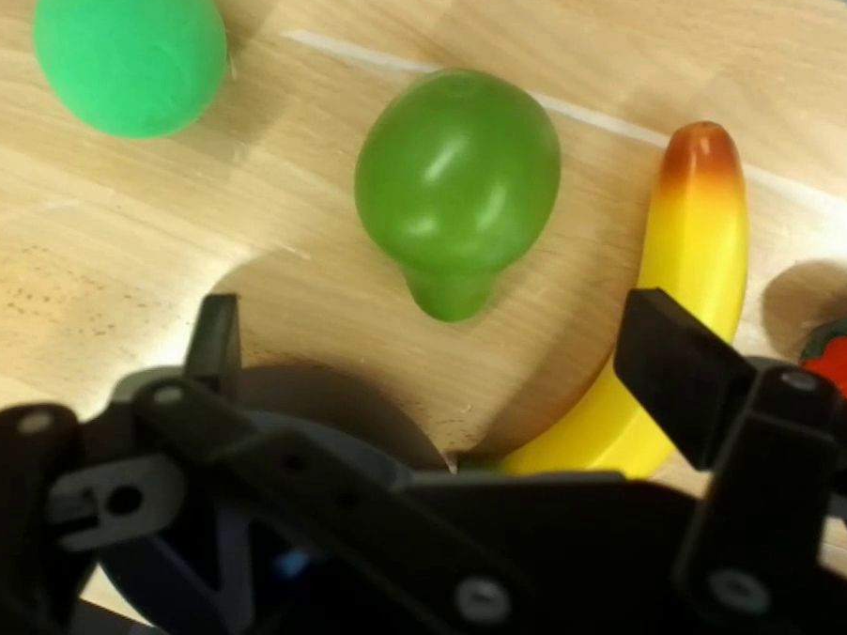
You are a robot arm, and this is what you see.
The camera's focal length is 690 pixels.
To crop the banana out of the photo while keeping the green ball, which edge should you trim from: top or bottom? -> bottom
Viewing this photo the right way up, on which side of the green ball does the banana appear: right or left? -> right
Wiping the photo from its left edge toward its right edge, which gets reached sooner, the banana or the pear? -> the pear
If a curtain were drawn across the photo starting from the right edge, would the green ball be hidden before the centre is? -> no
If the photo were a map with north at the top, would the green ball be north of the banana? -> yes
